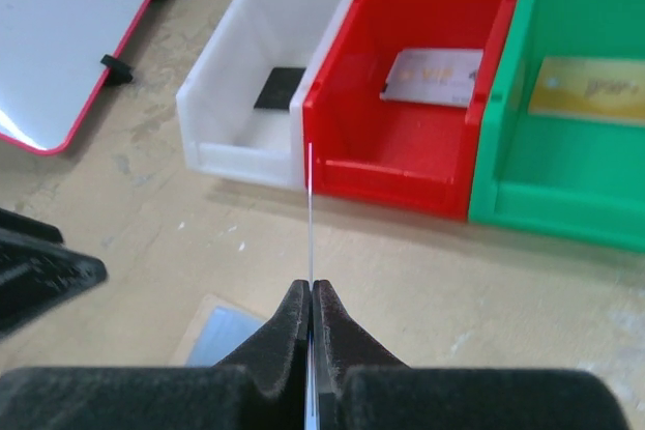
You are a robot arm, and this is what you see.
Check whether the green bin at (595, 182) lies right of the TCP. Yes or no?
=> yes
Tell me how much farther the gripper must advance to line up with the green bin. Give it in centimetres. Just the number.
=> 13.7
